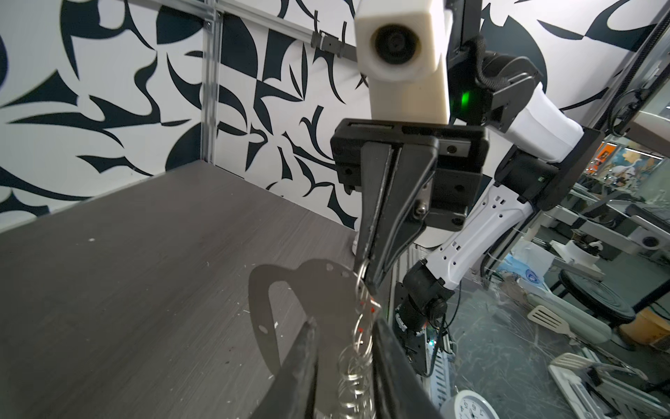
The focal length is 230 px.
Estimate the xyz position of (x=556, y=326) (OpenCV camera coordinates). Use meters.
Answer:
(0.578, 0.321, 0.636)

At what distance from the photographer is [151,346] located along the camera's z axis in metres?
0.347

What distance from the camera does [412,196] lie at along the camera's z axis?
0.423 ft

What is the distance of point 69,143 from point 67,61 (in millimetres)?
148

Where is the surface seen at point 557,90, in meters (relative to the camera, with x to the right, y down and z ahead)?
(0.510, -0.244, 0.557)

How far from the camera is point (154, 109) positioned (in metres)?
0.625

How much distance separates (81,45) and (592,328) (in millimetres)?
1295

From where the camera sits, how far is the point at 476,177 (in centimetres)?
14.9

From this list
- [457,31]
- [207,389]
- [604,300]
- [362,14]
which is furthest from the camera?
[604,300]

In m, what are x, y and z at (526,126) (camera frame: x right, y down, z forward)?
(0.194, -0.073, 0.249)

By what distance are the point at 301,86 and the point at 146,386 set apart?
0.686 metres

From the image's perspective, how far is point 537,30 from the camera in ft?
1.730

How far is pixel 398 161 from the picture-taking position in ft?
0.455

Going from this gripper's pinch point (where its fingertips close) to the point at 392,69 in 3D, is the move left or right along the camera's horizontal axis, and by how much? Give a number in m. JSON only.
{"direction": "right", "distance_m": 0.023}

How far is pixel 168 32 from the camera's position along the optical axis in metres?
0.589

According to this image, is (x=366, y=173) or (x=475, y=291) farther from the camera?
(x=475, y=291)

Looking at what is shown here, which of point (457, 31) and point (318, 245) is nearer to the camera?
point (457, 31)

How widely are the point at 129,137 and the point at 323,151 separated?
50.6 cm

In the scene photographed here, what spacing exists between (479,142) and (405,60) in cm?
7.2

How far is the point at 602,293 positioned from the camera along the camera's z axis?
1253 mm

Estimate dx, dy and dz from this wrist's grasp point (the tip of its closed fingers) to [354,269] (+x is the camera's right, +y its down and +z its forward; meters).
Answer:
(0.006, -0.018, 0.025)

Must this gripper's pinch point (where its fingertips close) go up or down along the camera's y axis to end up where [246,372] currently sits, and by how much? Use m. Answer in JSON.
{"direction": "down", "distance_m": 0.195}

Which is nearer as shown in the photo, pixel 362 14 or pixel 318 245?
pixel 362 14

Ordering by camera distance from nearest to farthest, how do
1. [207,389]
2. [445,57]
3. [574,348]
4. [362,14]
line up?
[362,14] < [445,57] < [207,389] < [574,348]

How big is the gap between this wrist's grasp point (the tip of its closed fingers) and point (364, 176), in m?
0.080

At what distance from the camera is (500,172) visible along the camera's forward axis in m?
0.393

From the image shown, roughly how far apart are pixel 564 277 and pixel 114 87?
6.654ft
